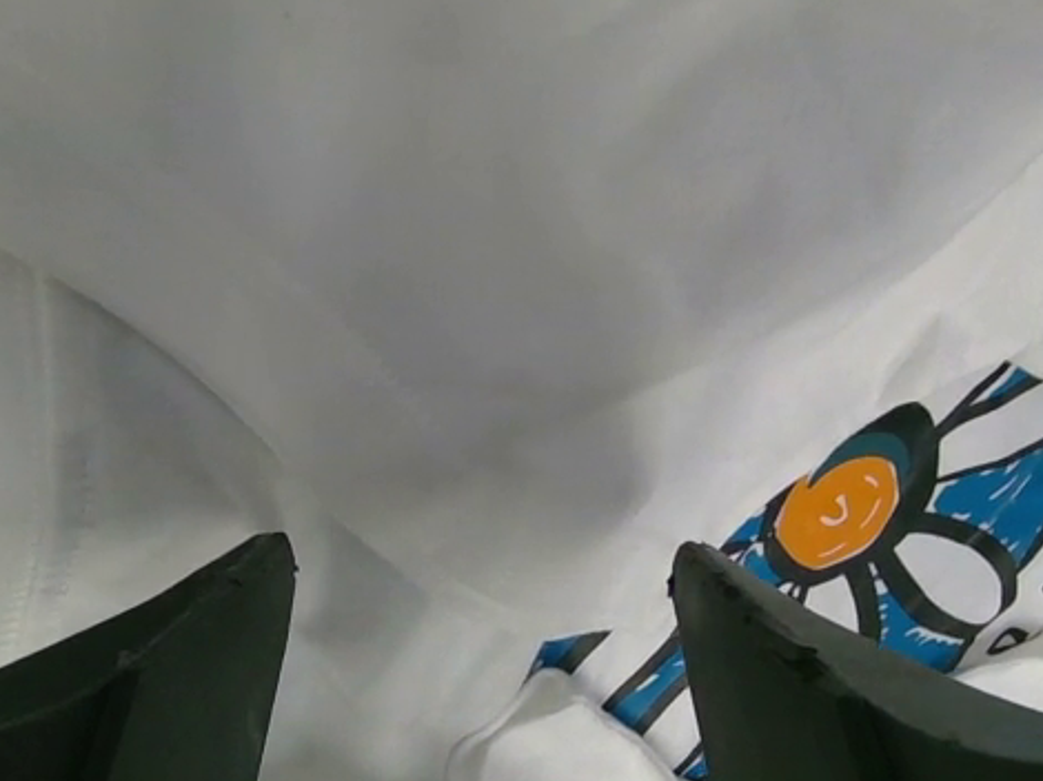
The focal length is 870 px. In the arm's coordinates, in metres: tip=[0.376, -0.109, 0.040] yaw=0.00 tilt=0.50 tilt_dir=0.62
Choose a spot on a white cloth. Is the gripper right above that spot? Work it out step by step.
White cloth: pixel (460, 247)
Where the gripper would land: (458, 517)
Error right in the picture ≈ 0.003 m
Error up in the picture ≈ 0.049 m
Picture right, in the arm's axes = (cos(yaw), sin(yaw)) = (cos(0.00), sin(0.00)) = (1.000, 0.000)
Picture up, in the arm's axes = (-sin(yaw), cos(yaw)) = (0.000, 1.000)
Move = error right · picture right + error up · picture up = 0.003 · (1.000, 0.000) + 0.049 · (0.000, 1.000) = (0.003, 0.049) m
Target = tip + move = (0.376, -0.109) + (0.003, 0.049) = (0.379, -0.060) m
Distance to move = √(0.003² + 0.049²) = 0.049 m
Lined up (within 0.02 m)? 0.049 ≥ 0.02, so no
